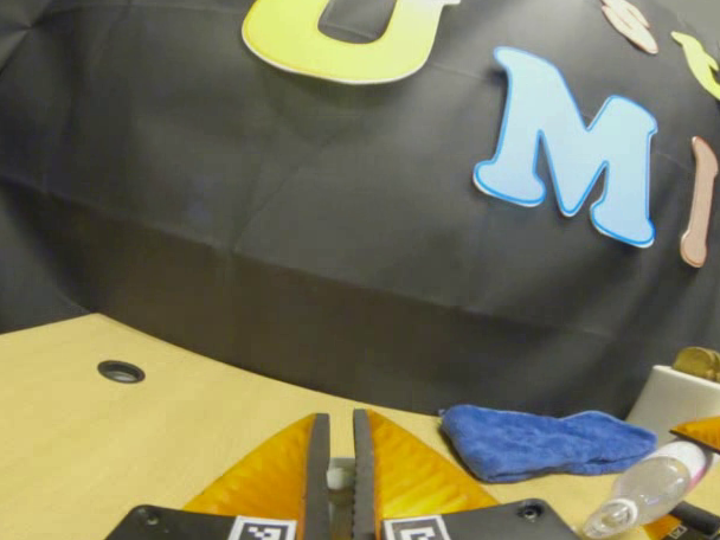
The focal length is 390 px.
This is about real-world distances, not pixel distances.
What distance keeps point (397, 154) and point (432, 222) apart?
0.397 ft

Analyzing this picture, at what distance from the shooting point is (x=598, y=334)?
0.553 meters

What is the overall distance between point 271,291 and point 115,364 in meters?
0.240

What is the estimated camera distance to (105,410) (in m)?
0.273

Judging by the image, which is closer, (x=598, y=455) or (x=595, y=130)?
(x=598, y=455)

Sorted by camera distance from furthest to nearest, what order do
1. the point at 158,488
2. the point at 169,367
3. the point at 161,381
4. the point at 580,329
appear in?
1. the point at 580,329
2. the point at 169,367
3. the point at 161,381
4. the point at 158,488

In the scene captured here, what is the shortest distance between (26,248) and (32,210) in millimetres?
74

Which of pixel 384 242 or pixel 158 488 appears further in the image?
pixel 384 242

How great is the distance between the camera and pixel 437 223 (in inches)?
20.64

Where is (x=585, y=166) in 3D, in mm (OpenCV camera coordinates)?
(384, -191, 535)

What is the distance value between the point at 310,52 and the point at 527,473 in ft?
2.333

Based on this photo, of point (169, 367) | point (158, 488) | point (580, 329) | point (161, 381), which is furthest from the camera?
point (580, 329)

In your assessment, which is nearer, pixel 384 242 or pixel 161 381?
pixel 161 381

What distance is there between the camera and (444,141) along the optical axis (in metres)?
0.520

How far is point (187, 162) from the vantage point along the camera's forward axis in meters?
0.478

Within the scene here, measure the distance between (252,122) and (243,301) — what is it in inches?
11.47

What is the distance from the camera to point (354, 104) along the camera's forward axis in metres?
0.506

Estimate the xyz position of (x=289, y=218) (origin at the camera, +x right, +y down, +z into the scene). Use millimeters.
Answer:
(-96, -80, 506)

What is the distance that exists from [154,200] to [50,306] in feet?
0.938

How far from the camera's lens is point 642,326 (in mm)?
560

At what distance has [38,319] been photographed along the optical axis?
456 millimetres

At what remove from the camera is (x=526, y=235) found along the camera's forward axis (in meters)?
0.534

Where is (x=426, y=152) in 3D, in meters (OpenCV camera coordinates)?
(0.099, -0.193, 0.519)
